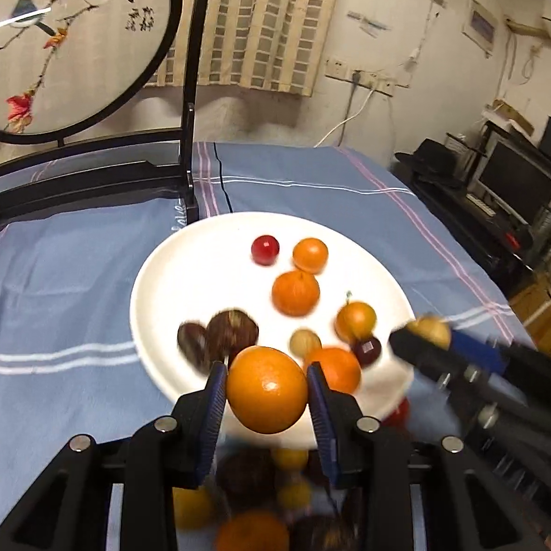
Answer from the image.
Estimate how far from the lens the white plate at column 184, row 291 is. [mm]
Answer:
Roughly 260 millimeters.
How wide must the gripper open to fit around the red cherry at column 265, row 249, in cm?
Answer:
Roughly 2.9 centimeters.
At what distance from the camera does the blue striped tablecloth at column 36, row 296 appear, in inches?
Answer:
Roughly 9.1 inches.
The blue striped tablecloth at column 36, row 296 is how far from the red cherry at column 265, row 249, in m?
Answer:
Roughly 0.251 meters.
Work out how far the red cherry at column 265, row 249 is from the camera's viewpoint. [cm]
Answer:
Roughly 28.7 centimeters.
